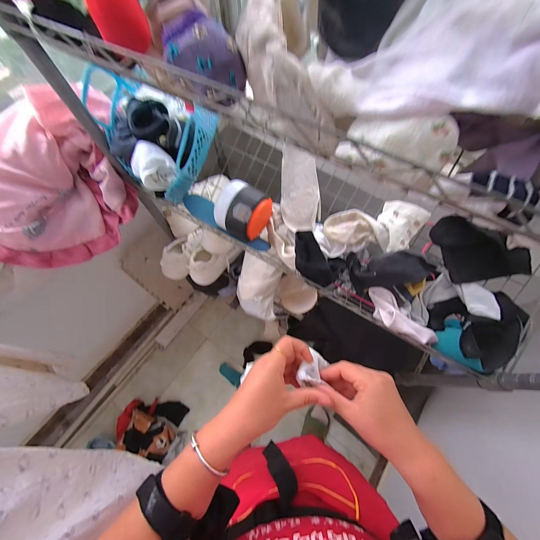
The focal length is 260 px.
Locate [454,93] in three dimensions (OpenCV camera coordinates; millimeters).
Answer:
(144, -137, 204)

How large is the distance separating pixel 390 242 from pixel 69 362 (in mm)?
835

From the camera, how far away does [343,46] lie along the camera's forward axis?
245 mm

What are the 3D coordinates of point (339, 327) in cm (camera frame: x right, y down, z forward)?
(20.3, 16.9, 76.7)

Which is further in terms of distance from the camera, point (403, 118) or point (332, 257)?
point (332, 257)

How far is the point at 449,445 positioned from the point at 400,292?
2.454 ft

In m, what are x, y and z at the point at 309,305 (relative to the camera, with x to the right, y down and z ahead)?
(0.127, 0.116, 0.841)

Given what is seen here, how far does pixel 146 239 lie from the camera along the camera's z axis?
98.9 centimetres

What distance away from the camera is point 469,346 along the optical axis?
43.3cm

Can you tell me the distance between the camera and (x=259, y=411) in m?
0.292

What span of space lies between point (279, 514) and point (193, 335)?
115.8 centimetres

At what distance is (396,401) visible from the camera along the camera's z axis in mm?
302

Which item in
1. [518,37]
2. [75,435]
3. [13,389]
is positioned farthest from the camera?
[75,435]

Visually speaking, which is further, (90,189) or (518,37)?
(90,189)

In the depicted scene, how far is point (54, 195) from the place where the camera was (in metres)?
0.551

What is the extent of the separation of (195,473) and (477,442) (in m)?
0.954

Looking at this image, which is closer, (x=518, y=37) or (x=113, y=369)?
(x=518, y=37)

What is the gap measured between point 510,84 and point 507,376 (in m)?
0.428

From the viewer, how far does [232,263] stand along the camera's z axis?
2.794 feet

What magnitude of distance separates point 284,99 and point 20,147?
1.784 feet

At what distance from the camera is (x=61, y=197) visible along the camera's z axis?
22.25 inches

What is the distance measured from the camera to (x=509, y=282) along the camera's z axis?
50.6 centimetres

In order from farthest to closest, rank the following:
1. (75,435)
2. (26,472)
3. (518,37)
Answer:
(75,435)
(26,472)
(518,37)
